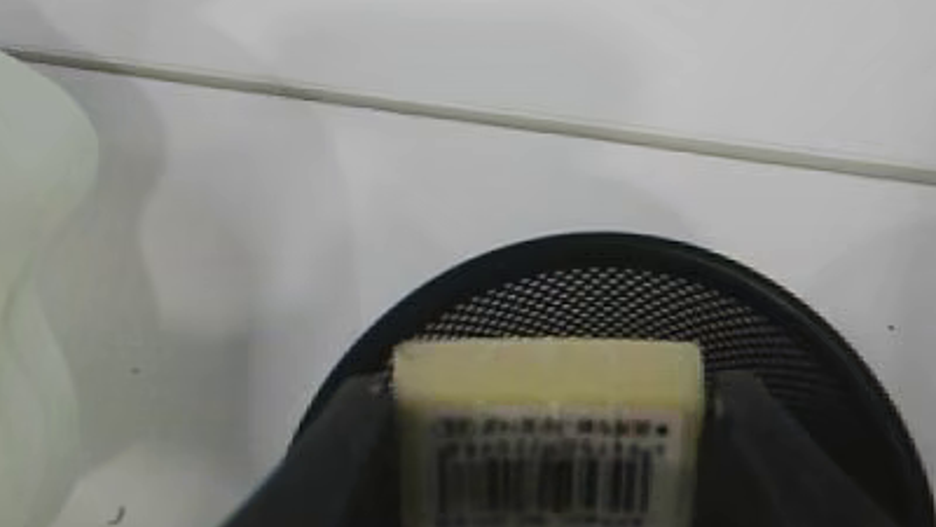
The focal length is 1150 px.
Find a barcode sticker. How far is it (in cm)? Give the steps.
Position in the image: (530, 483)
Edge pixels: (405, 487), (691, 484)
Span in pixels = √((691 − 405)² + (487 − 484)²) = 286 px
True span ≈ 2.8 cm
Distance = focal length × true span ÷ span in pixels = 1150 × 2.8 ÷ 286 = 11.3 cm
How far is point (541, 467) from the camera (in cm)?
11.3
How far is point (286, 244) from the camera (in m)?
0.284
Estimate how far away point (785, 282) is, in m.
0.267
